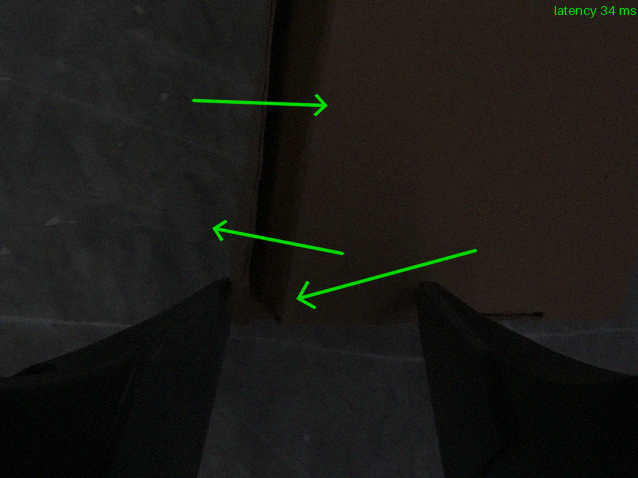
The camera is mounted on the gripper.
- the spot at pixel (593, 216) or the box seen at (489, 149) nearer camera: the box seen at (489, 149)
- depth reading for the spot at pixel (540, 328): 11 inches
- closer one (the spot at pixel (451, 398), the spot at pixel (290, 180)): the spot at pixel (451, 398)
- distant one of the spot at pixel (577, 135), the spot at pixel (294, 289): the spot at pixel (577, 135)
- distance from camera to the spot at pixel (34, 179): 6 inches
